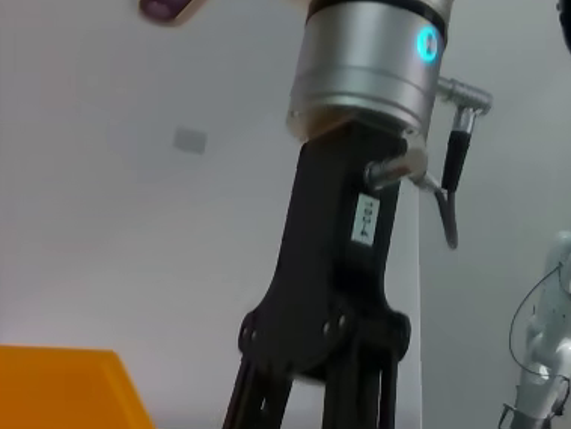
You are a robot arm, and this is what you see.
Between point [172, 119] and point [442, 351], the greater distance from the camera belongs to point [442, 351].
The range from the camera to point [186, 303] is 3 feet.
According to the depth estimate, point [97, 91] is 3 feet from the camera.
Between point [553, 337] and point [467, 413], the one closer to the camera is point [553, 337].
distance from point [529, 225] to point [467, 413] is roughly 2 feet
